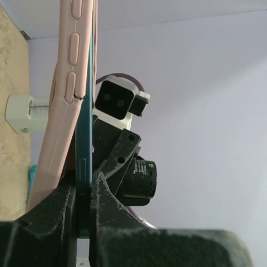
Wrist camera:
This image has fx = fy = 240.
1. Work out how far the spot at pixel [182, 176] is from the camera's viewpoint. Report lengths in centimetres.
Roughly 86.3 cm.
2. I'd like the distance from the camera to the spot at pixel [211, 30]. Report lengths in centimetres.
Looks like 95.5 cm.
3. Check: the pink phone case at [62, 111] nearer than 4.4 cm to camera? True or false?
false
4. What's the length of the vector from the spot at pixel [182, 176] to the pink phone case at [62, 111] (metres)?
Close to 0.810 m.
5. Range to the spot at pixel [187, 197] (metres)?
0.852 m, roughly.
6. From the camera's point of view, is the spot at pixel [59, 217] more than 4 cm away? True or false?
true
